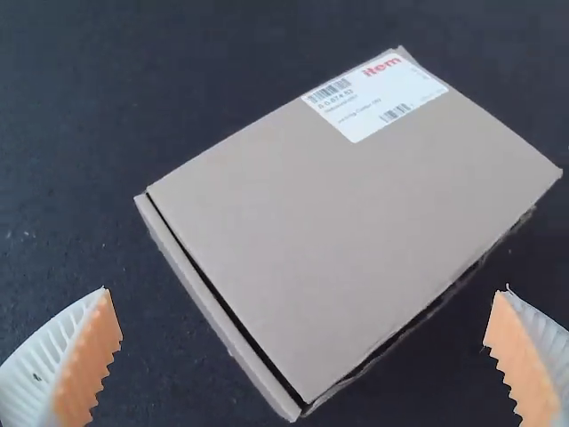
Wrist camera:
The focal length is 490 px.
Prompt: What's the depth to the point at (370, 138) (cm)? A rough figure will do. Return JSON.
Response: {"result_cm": 23}

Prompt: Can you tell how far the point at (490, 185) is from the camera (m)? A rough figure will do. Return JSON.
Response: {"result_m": 0.22}

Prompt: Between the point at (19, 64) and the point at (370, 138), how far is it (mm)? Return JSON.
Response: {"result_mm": 324}

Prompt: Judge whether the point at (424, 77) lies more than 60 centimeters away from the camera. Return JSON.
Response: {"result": false}

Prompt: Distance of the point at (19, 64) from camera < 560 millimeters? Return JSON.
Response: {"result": true}

